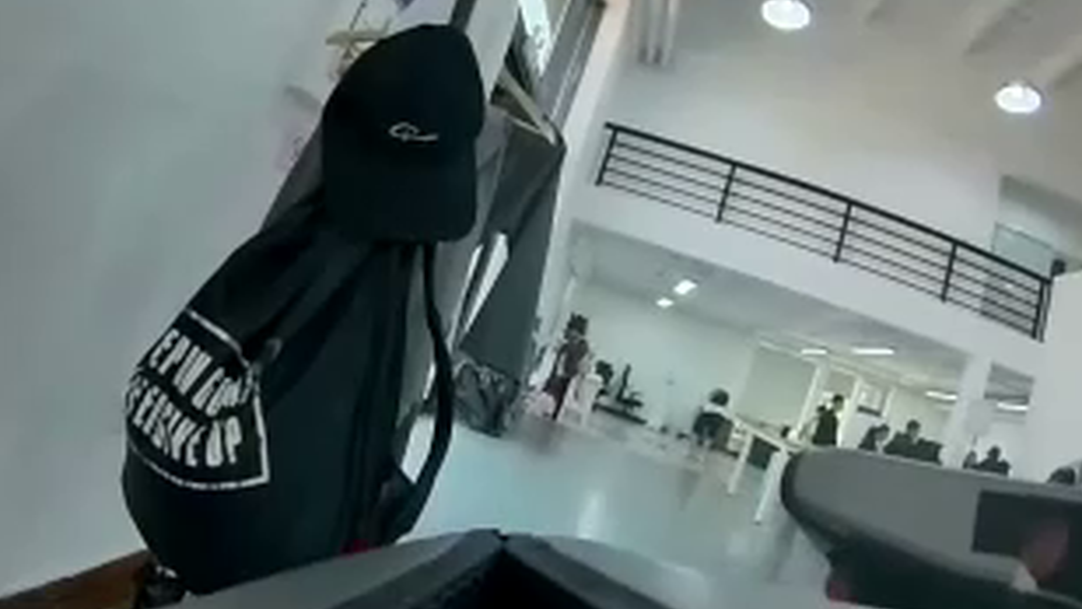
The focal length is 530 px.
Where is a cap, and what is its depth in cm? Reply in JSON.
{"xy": [404, 117], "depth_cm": 51.3}
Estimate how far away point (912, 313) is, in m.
5.58
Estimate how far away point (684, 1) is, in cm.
637.1
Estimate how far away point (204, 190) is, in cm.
101.5
